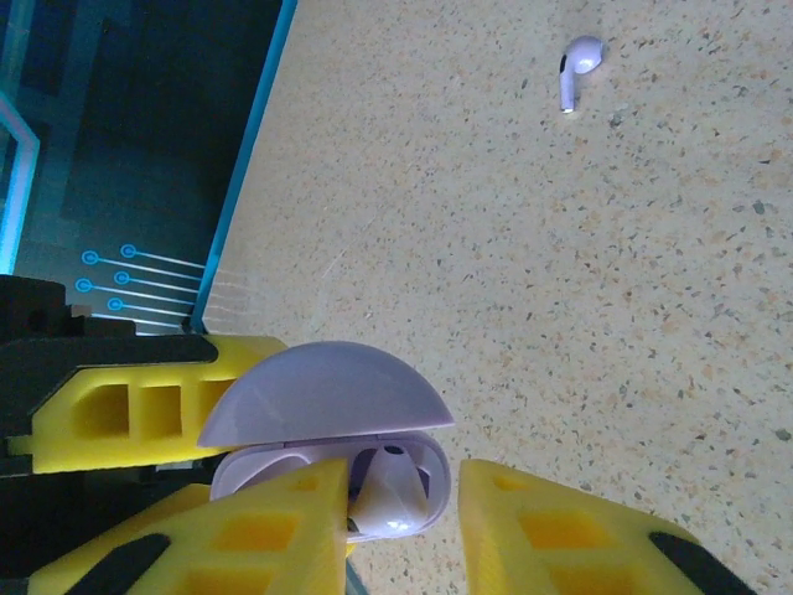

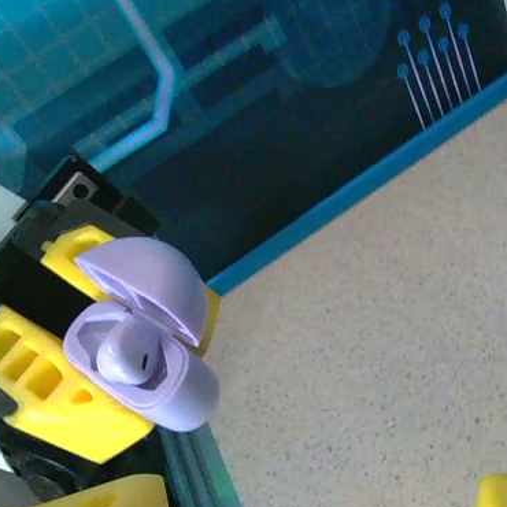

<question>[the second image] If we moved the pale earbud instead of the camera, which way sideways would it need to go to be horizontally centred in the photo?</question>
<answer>Right.</answer>
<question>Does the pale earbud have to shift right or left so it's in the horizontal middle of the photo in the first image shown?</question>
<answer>Left.</answer>
